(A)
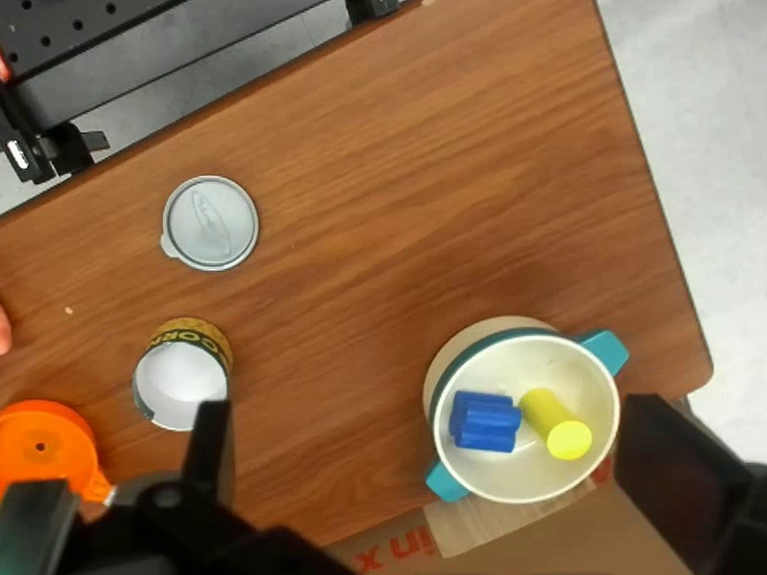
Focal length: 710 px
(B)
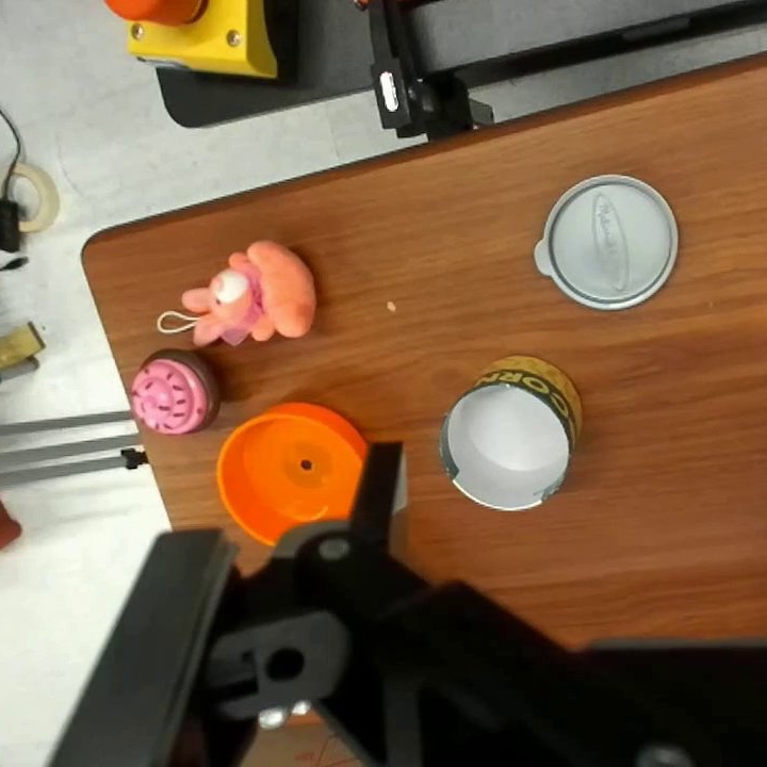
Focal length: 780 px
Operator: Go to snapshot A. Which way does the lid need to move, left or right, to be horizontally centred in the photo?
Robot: right
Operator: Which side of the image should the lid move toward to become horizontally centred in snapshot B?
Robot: left
